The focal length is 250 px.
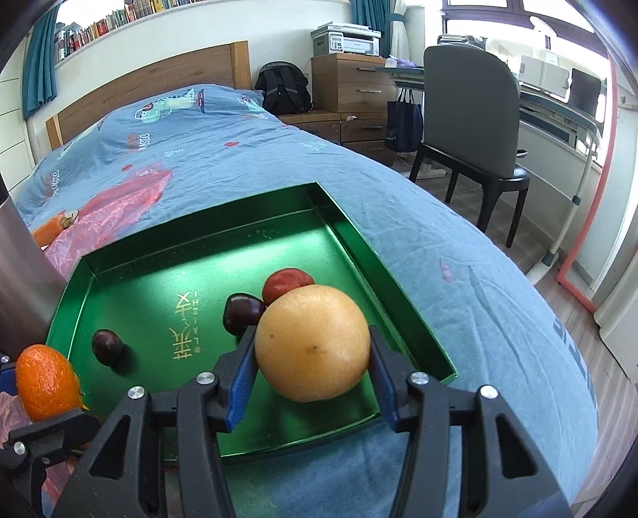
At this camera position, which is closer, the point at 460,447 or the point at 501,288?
the point at 460,447

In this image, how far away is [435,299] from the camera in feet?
0.526

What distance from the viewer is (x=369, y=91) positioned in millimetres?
1262

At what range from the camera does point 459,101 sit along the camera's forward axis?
1.930 feet

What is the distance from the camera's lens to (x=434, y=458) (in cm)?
4.2

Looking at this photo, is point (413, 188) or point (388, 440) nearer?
point (388, 440)

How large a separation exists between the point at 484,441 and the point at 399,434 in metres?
0.074

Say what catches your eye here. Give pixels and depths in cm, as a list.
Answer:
- yellow fruit [311,342]: 8.5 cm

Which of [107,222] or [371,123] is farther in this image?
[371,123]

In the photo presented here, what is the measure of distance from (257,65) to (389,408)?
1.849 m

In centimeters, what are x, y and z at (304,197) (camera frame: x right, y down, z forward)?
(-0.8, -7.4, 25.5)

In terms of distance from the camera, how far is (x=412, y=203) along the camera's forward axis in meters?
0.259

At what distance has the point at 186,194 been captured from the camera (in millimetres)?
329

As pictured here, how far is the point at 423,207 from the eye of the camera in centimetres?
25.9

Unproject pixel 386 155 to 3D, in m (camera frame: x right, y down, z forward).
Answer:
(0.551, -0.823, 1.613)

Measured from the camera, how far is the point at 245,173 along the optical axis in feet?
1.206

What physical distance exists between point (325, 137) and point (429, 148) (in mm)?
774

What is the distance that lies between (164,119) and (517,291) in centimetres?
131.1
